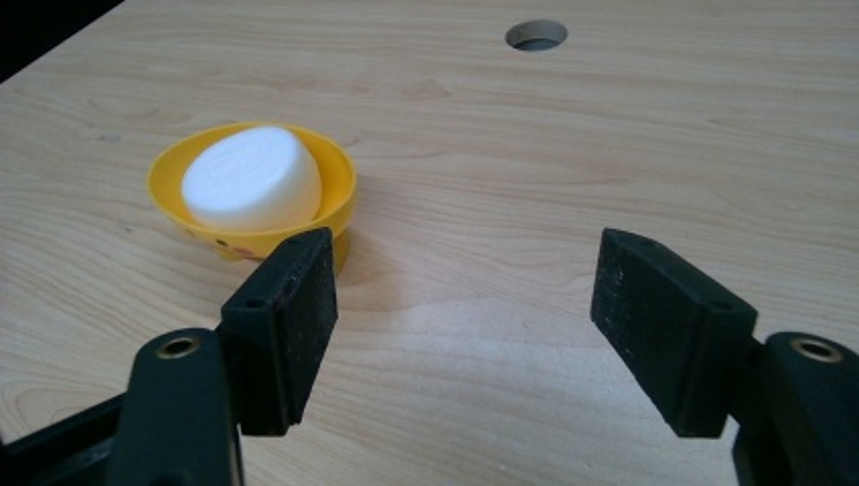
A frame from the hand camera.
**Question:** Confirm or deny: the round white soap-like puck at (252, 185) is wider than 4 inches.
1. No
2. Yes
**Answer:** 1.

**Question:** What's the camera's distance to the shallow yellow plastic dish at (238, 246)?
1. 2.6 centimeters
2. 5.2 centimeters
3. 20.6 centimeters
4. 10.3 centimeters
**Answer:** 3.

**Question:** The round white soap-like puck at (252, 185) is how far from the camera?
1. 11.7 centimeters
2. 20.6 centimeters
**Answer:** 2.

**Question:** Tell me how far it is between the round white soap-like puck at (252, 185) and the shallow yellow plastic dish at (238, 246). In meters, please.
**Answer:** 0.029 meters

